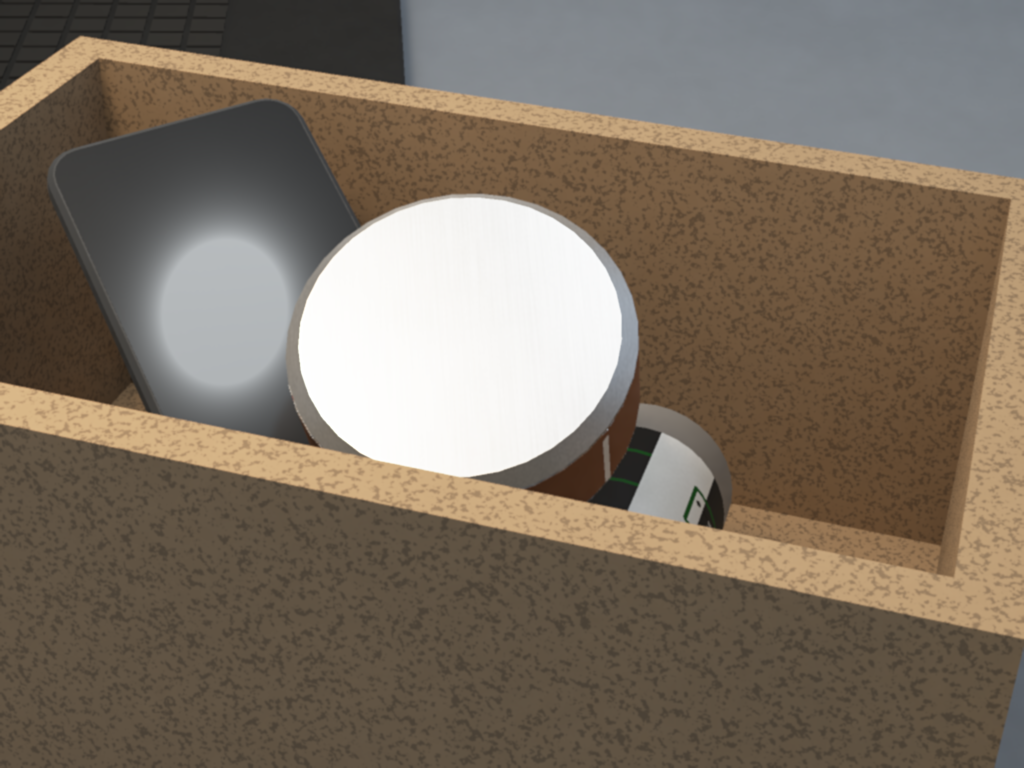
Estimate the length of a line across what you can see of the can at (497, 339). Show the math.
True size: about 8.4 cm
Edge pixels: (299, 299), (638, 368)
Apparent size = sqrt((638 - 299)^2 + (368 - 299)^2) = 346 px
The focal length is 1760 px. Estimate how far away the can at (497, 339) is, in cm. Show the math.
Depth = focal length * true size / apparent size = 1760 * 8.4 / 346 = 42.7 cm
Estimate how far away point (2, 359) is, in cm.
51.5
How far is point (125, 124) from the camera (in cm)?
54.7
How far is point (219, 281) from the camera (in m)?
0.47
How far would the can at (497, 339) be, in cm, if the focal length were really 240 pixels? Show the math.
Depth = focal length * true size / apparent size = 240 * 8.4 / 346 = 5.8 cm
